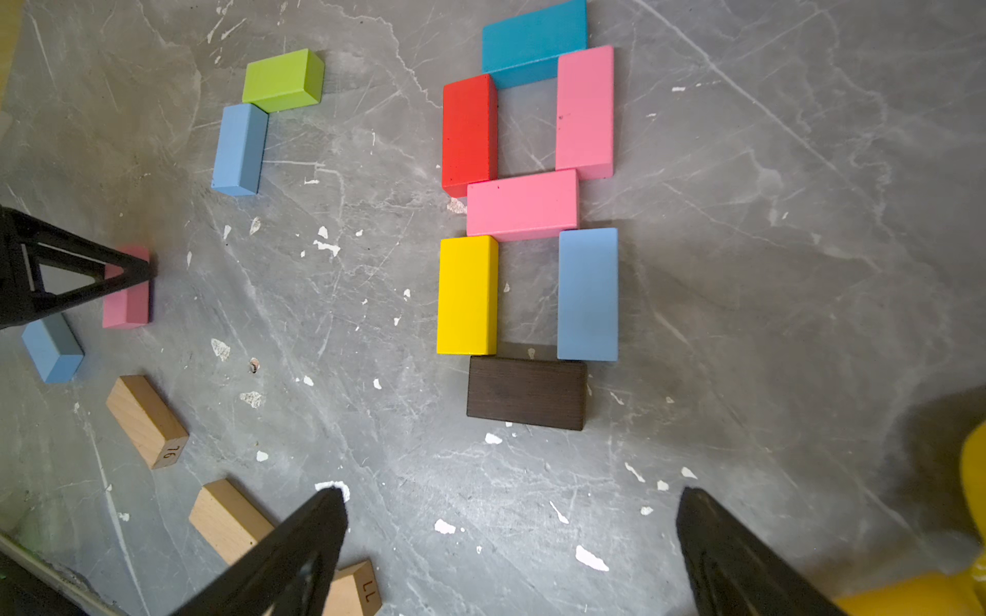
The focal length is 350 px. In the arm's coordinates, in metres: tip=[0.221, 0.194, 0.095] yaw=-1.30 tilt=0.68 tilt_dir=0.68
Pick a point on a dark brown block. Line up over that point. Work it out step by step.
Dark brown block: pixel (526, 393)
Spot straight below the gripper: (558, 442)
Error right in the picture: about -0.012 m
Error up in the picture: about 0.023 m
Picture right, in the arm's axes = (cos(yaw), sin(yaw)) = (cos(-1.30), sin(-1.30)) = (0.267, -0.964)
Picture up, in the arm's axes = (-sin(yaw), cos(yaw)) = (0.964, 0.267)
Move = error right * picture right + error up * picture up = -0.012 * (0.267, -0.964) + 0.023 * (0.964, 0.267) = (0.019, 0.018) m
New position = tip + move = (0.221, 0.194) + (0.019, 0.018) = (0.240, 0.212) m
Distance to move = sqrt(0.019^2 + 0.018^2) = 0.026 m
Lined up before moving (within 0.02 m)? 0.026 >= 0.02, so no
